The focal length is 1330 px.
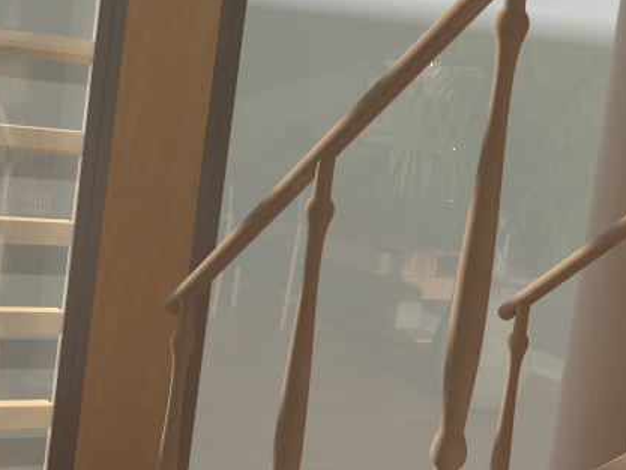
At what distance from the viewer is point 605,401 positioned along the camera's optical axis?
3.39m

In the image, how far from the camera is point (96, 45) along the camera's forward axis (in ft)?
14.2

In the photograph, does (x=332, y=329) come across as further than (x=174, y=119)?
Yes

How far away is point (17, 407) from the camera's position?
14.4ft

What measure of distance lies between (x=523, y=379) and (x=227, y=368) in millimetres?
1466

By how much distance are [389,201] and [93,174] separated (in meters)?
1.26

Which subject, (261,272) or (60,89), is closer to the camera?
(60,89)

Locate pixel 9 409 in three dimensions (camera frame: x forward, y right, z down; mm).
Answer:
(4387, -1011, 582)

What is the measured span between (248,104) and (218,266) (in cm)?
217

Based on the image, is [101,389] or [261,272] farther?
[261,272]

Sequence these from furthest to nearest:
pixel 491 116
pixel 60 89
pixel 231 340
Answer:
pixel 231 340
pixel 60 89
pixel 491 116

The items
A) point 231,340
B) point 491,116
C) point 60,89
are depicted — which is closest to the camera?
point 491,116

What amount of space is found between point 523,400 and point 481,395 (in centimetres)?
24

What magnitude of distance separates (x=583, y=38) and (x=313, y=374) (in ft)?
5.92

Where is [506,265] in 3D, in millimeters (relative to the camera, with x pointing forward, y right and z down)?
(5545, 788, 122)

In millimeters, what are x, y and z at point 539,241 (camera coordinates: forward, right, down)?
(5626, 935, 24)

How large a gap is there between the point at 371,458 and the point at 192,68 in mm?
1765

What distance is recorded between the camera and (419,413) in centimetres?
542

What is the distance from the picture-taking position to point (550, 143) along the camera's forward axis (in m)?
5.56

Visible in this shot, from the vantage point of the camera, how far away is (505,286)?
5.56 m

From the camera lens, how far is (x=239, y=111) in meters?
4.70

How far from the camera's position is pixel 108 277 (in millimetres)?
4506

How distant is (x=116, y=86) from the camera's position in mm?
4401
